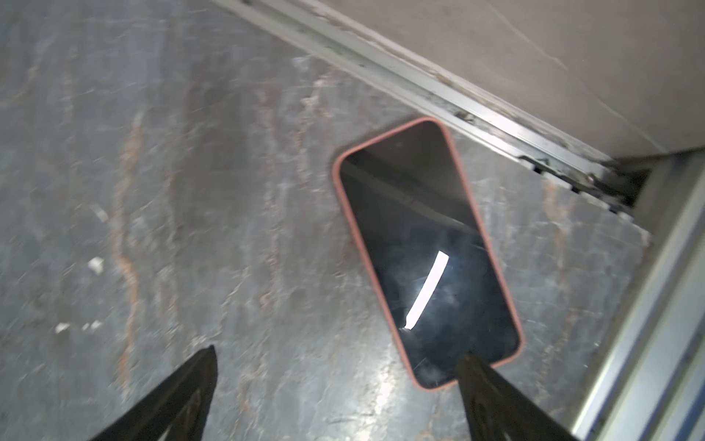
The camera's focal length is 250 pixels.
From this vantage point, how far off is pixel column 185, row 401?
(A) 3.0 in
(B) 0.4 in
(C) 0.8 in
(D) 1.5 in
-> A
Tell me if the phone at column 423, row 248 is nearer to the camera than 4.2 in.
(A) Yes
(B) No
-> B
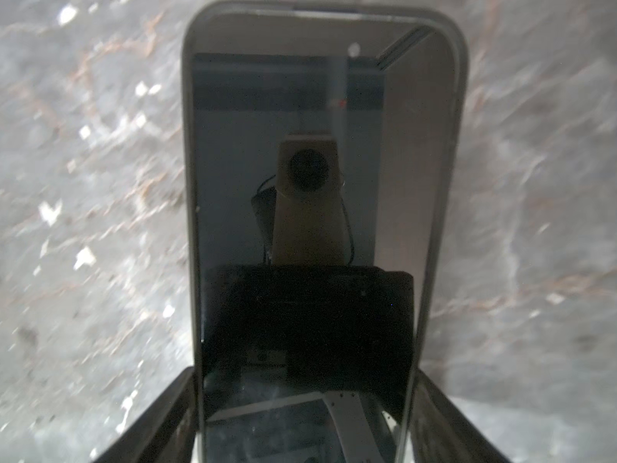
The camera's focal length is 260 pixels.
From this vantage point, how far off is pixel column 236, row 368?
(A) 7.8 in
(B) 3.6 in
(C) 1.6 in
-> B
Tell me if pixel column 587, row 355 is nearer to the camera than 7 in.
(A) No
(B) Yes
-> B
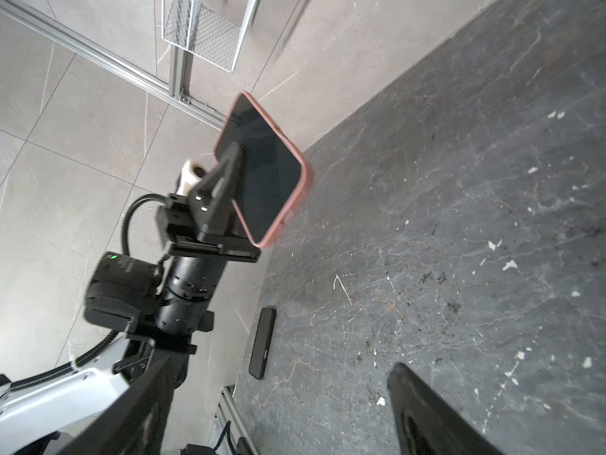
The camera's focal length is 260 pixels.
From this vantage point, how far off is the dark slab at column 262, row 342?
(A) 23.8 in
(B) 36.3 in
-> A
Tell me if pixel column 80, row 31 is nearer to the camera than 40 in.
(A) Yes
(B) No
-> A
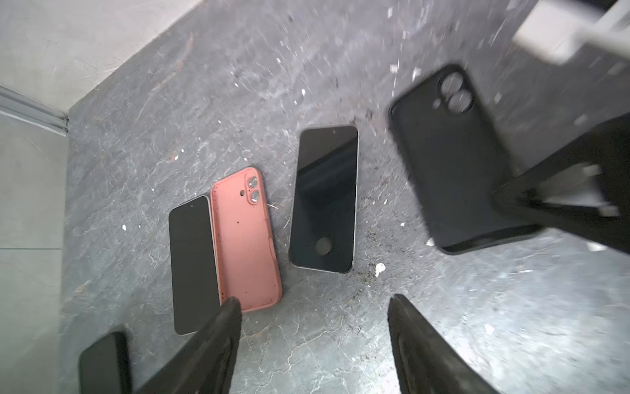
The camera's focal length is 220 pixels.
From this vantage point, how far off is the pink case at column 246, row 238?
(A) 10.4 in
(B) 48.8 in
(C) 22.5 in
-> A
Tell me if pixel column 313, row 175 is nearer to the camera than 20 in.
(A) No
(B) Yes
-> B
